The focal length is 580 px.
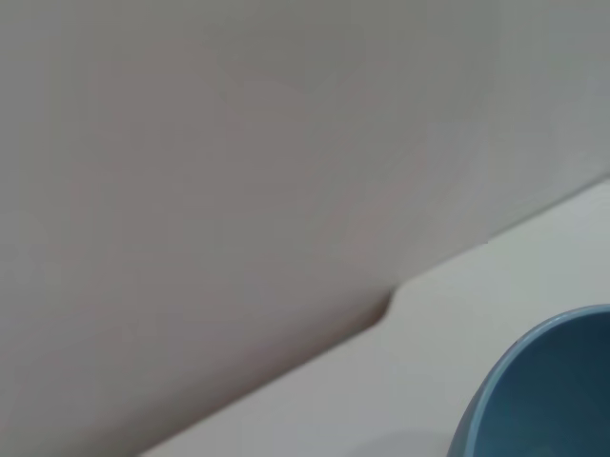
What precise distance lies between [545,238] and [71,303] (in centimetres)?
41.8

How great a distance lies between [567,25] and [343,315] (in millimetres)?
268

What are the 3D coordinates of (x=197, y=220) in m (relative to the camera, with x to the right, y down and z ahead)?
(-0.052, -0.006, 0.300)

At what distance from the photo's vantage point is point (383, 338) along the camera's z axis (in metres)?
0.411

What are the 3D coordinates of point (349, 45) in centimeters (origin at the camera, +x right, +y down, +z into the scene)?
(2.6, -9.7, 30.3)

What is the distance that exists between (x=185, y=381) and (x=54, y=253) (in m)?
0.139

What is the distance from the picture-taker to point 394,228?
0.425 m

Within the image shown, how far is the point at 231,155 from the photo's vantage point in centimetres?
29.1

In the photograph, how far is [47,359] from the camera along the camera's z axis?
0.937ft

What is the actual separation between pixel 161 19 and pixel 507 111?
11.65 inches

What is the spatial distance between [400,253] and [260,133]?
0.195m

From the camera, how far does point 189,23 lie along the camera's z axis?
24.0 centimetres

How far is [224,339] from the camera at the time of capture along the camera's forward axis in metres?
0.365

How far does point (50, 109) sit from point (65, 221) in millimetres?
52

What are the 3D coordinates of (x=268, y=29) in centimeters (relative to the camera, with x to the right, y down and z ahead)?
(-1.4, -9.2, 26.6)

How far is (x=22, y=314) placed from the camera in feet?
0.865

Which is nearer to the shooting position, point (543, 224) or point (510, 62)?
point (510, 62)

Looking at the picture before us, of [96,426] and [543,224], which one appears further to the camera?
[543,224]

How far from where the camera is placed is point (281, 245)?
35.3cm

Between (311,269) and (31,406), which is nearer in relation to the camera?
(31,406)

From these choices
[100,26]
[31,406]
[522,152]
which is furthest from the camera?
[522,152]

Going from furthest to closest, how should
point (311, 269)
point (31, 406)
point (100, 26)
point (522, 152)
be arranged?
point (522, 152), point (311, 269), point (31, 406), point (100, 26)

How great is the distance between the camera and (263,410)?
0.354 meters
